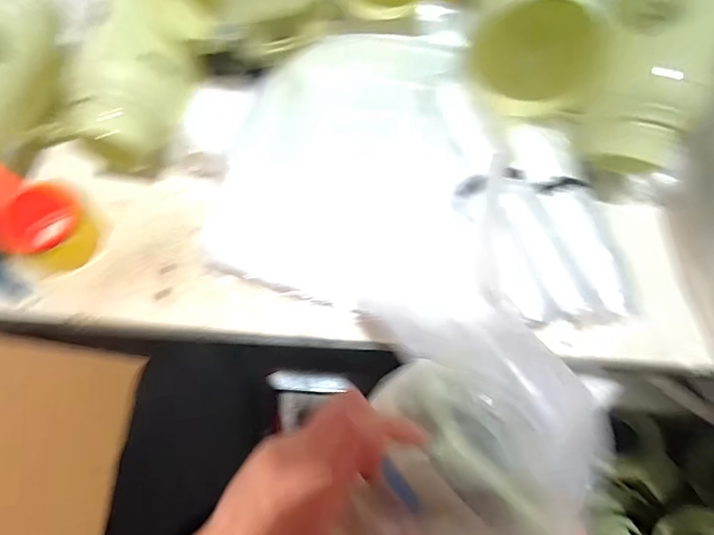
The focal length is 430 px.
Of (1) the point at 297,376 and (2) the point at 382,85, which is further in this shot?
(1) the point at 297,376

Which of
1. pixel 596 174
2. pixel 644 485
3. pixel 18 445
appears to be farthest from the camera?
pixel 644 485

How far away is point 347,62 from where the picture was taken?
1.921ft

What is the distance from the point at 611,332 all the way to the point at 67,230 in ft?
2.34

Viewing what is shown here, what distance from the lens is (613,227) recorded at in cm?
60.8

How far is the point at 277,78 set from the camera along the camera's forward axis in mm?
576

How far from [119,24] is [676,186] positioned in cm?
69.4

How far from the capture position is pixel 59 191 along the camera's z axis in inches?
18.63

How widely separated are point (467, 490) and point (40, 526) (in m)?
0.38

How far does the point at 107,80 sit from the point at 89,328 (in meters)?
0.28

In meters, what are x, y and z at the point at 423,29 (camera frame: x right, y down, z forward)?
(0.090, -0.330, 0.596)

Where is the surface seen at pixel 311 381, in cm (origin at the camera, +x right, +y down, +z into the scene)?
(-9.9, 24.4, 90.7)

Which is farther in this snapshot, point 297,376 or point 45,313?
point 297,376

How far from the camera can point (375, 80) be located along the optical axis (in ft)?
1.88

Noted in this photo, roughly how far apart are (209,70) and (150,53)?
8.6 cm

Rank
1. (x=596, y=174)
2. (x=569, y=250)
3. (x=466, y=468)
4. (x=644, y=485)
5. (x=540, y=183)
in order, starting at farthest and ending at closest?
(x=644, y=485) > (x=596, y=174) > (x=540, y=183) > (x=569, y=250) > (x=466, y=468)

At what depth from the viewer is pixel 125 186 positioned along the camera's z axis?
52.6 centimetres

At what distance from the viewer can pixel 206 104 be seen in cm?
52.2

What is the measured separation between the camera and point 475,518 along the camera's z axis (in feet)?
0.80

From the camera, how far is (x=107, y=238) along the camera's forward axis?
0.50 m

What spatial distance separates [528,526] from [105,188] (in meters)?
0.55

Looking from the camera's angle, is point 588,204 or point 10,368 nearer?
point 10,368

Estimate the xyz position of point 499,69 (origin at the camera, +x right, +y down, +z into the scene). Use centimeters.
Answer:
(16.0, -22.5, 49.2)
